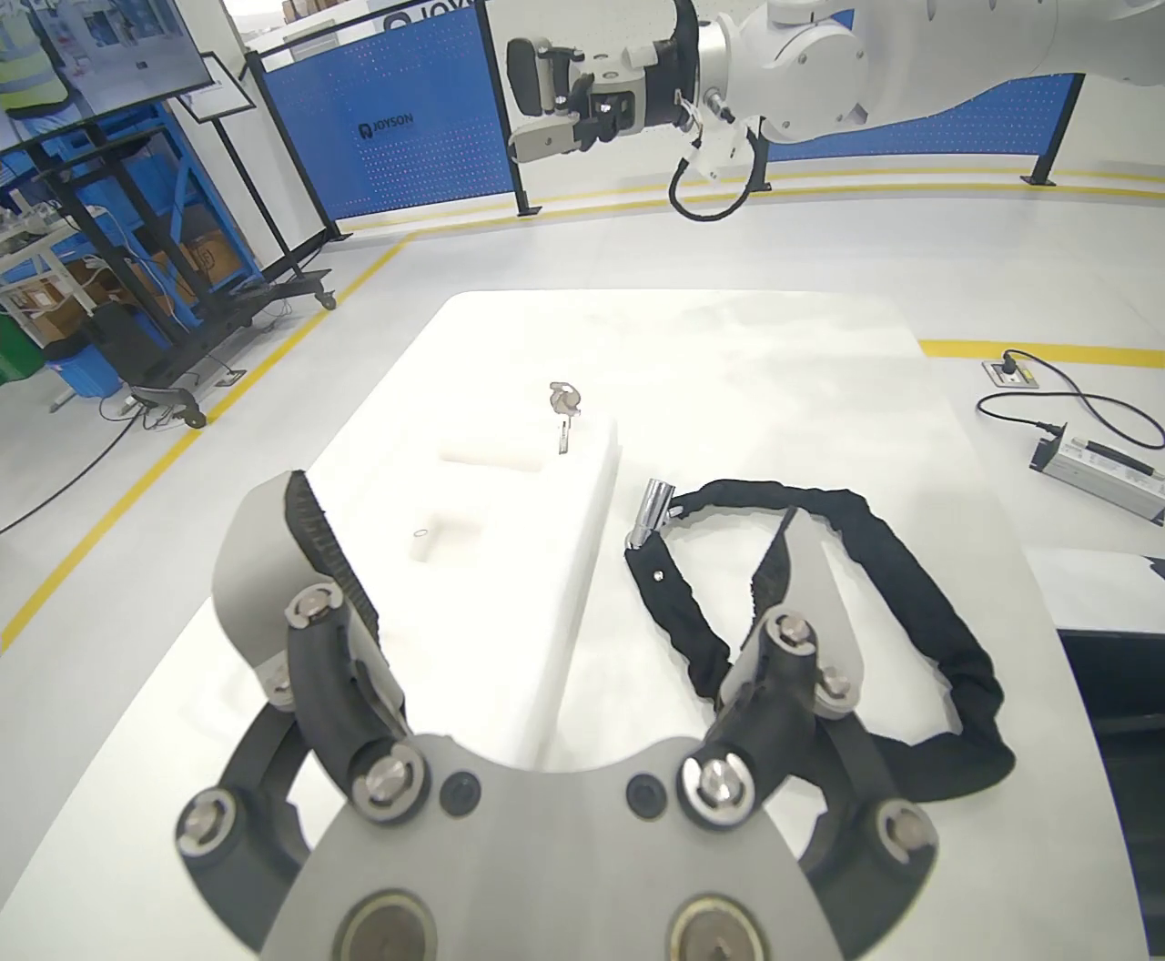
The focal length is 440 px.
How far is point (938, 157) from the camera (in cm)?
214.5
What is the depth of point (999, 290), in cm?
143.2
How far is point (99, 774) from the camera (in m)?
0.27
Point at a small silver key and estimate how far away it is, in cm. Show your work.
Location: (564, 399)
Endpoints: (564, 383), (568, 449)
Size in the image = √((568 − 564)² + (449 − 383)²) = 66 px
Actual size ≈ 5.4 cm
Depth = focal length × actual size ÷ size in the image = 440 × 5.4 ÷ 66 = 36.0 cm
